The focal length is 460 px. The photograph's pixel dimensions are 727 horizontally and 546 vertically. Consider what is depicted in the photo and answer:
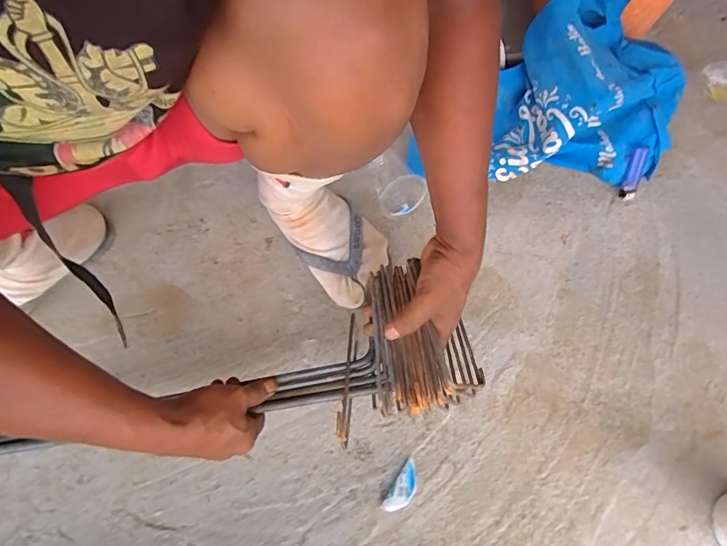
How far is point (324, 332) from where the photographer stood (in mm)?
638

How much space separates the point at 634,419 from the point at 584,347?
109 millimetres

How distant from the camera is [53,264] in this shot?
625mm

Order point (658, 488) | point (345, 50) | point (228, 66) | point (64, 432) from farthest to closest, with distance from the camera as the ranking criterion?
1. point (658, 488)
2. point (64, 432)
3. point (228, 66)
4. point (345, 50)

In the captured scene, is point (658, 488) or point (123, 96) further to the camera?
point (658, 488)

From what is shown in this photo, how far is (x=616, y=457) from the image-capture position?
552mm

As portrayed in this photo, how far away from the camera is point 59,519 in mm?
578

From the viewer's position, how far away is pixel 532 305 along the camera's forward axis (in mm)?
636

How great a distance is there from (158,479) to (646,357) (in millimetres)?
653

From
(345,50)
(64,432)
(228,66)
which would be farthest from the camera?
(64,432)

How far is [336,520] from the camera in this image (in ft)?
1.81

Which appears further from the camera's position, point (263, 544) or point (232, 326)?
point (232, 326)

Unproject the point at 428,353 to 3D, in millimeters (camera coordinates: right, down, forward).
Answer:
(67, 82, 460)

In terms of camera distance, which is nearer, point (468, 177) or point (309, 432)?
point (468, 177)

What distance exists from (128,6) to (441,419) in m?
0.53

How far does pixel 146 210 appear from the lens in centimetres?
72.2

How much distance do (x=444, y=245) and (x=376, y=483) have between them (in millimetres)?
318

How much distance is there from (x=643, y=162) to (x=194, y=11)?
67.5cm

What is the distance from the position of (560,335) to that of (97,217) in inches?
26.79

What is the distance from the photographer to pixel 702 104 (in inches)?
30.27

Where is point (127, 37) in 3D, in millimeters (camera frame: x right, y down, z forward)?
(-111, -112, 228)

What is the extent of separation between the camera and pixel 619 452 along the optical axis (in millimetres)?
555

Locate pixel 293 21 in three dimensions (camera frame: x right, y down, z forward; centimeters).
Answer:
(-3.3, -12.3, 22.7)
